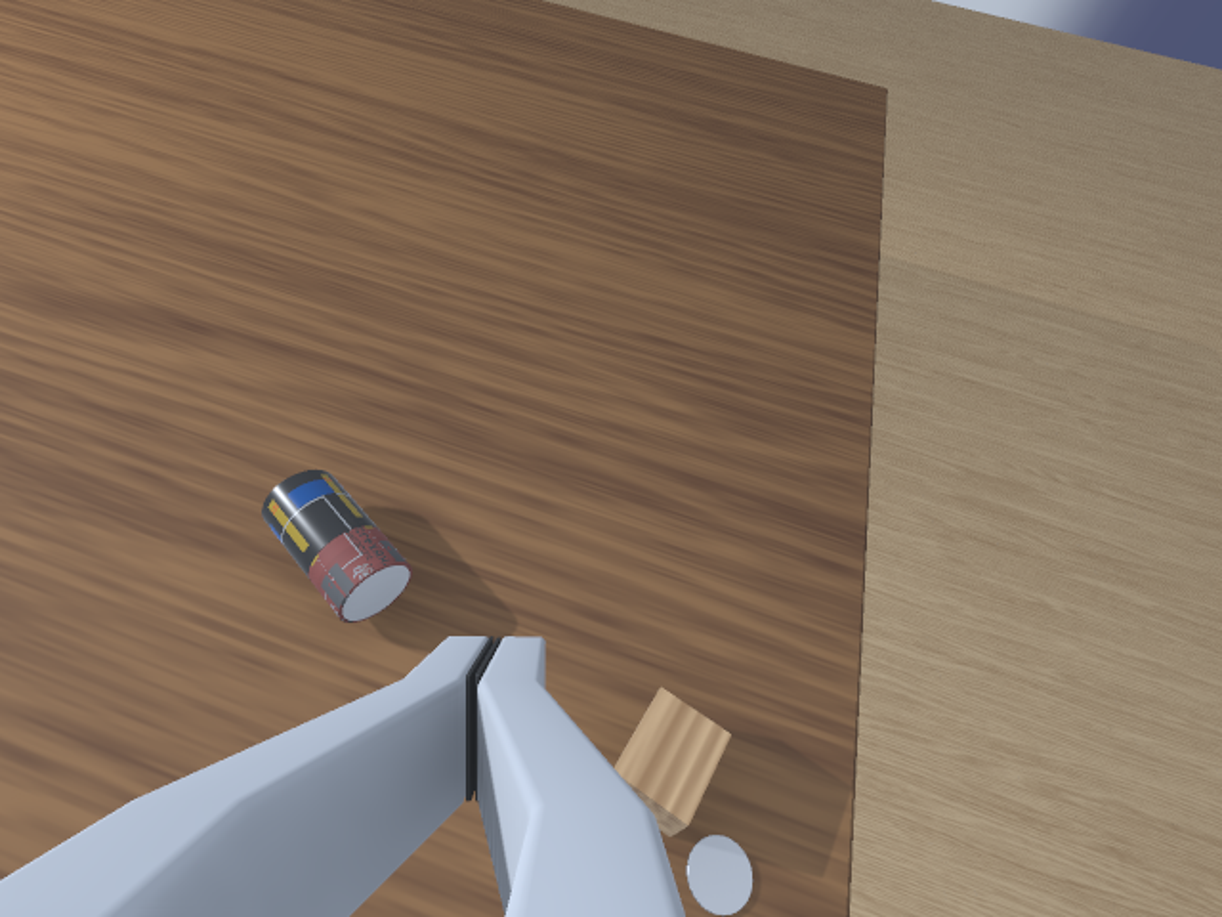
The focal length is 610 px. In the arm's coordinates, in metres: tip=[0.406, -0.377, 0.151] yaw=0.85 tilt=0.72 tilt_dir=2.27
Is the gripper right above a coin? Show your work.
Coin: pixel (718, 875)
Going straight down, the gripper lands at: (504, 794)
Error right in the picture ≈ 0.078 m
Error up in the picture ≈ -0.023 m
Picture right, in the arm's axes = (cos(yaw), sin(yaw)) = (cos(0.85), sin(0.85)) = (0.660, 0.751)
Picture up, in the arm's axes = (-sin(yaw), cos(yaw)) = (-0.751, 0.660)
Move = error right · picture right + error up · picture up = 0.078 · (0.660, 0.751) + (-0.023) · (-0.751, 0.660) = (0.069, 0.043) m
Target = tip + move = (0.406, -0.377) + (0.069, 0.043) = (0.475, -0.334) m
Distance to move = √(0.069² + 0.043²) = 0.081 m
Lined up (within 0.02 m)? 0.081 ≥ 0.02, so no
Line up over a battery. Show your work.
Battery: pixel (337, 545)
Going straight down, the gripper lands at: (504, 794)
Error right in the picture ≈ -0.075 m
Error up in the picture ≈ 0.079 m
Picture right, in the arm's axes = (cos(yaw), sin(yaw)) = (cos(0.85), sin(0.85)) = (0.660, 0.751)
Picture up, in the arm's axes = (-sin(yaw), cos(yaw)) = (-0.751, 0.660)
Move = error right · picture right + error up · picture up = -0.075 · (0.660, 0.751) + 0.079 · (-0.751, 0.660) = (-0.109, -0.004) m
Target = tip + move = (0.406, -0.377) + (-0.109, -0.004) = (0.297, -0.381) m
Distance to move = √((-0.109)² + (-0.004)²) = 0.109 m
Lined up before moving (within 0.02 m)? 0.109 ≥ 0.02, so no
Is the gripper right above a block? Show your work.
Block: pixel (673, 759)
Going straight down, the gripper lands at: (504, 794)
Error right in the picture ≈ 0.057 m
Error up in the picture ≈ 0.008 m
Picture right, in the arm's axes = (cos(yaw), sin(yaw)) = (cos(0.85), sin(0.85)) = (0.660, 0.751)
Picture up, in the arm's axes = (-sin(yaw), cos(yaw)) = (-0.751, 0.660)
Move = error right · picture right + error up · picture up = 0.057 · (0.660, 0.751) + 0.008 · (-0.751, 0.660) = (0.032, 0.048) m
Target = tip + move = (0.406, -0.377) + (0.032, 0.048) = (0.438, -0.329) m
Distance to move = √(0.032² + 0.048²) = 0.058 m
Lined up (within 0.02 m)? 0.058 ≥ 0.02, so no
